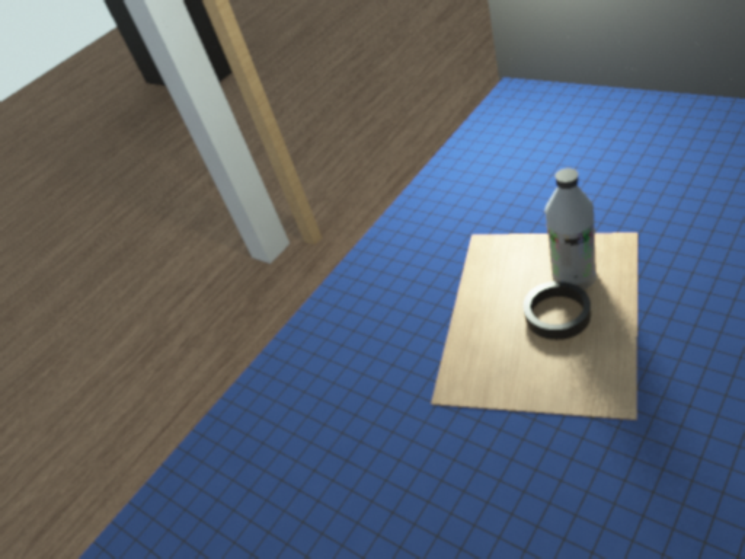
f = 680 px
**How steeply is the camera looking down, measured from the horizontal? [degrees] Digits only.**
42

